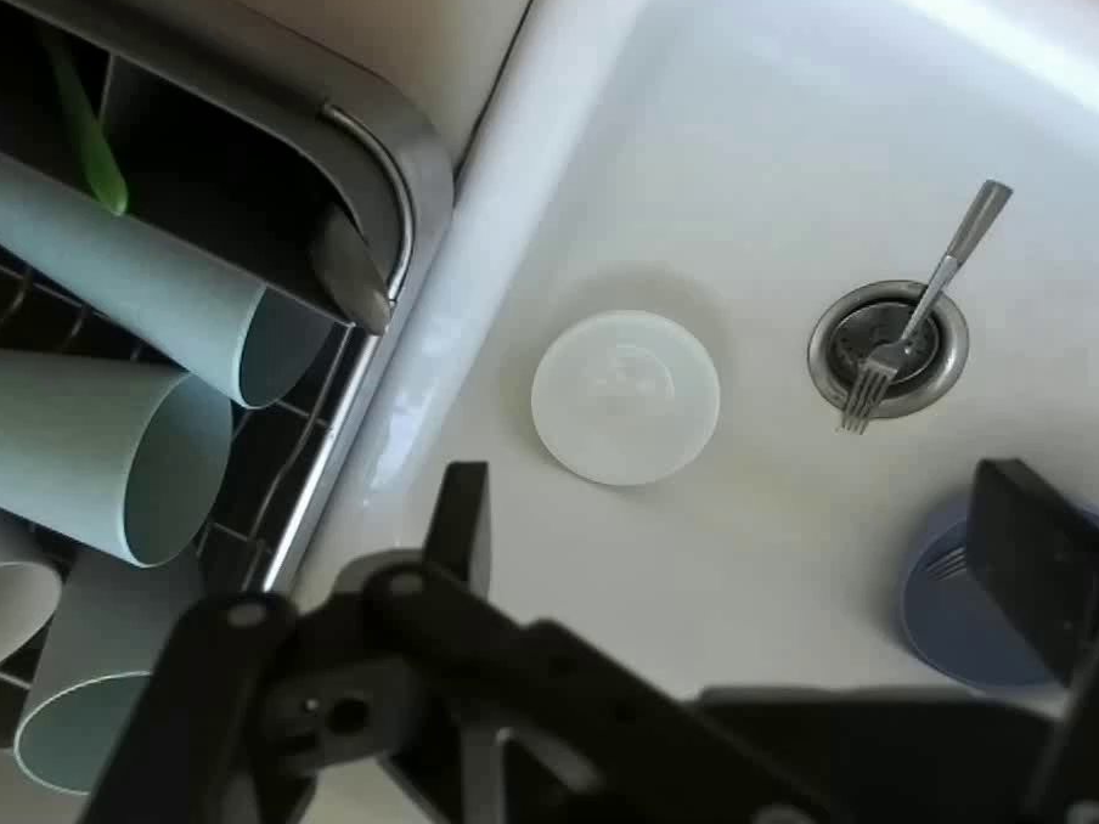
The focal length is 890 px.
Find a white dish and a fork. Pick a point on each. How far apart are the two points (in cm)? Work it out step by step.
White dish: at (625, 398), depth ≈ 65.4 cm
Fork: at (923, 302), depth ≈ 64.0 cm
Offset in the image plane ≈ 22.3 cm
Depth offset = 65.4 - 64.0 = 1.4 cm
Distance = √(offset in the image plane² + depth offset²) = √(22.3² + 1.4²) = 22.3 cm
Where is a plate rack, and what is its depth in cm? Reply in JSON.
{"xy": [304, 82], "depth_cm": 32.3}
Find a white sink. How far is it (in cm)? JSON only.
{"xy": [751, 230], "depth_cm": 62.7}
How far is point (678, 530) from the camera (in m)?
0.719
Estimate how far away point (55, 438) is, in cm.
36.7
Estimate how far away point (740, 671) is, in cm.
76.8
